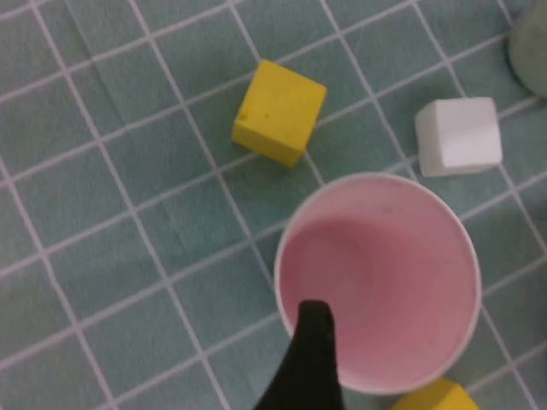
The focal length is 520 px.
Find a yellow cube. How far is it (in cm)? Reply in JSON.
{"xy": [282, 104], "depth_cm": 26.3}
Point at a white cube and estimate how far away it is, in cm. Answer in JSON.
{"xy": [456, 130], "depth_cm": 27.5}
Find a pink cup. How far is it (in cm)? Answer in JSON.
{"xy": [373, 247], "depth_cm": 26.5}
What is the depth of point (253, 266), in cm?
28.2
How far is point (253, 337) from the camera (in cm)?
27.5
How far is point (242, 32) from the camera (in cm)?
30.7
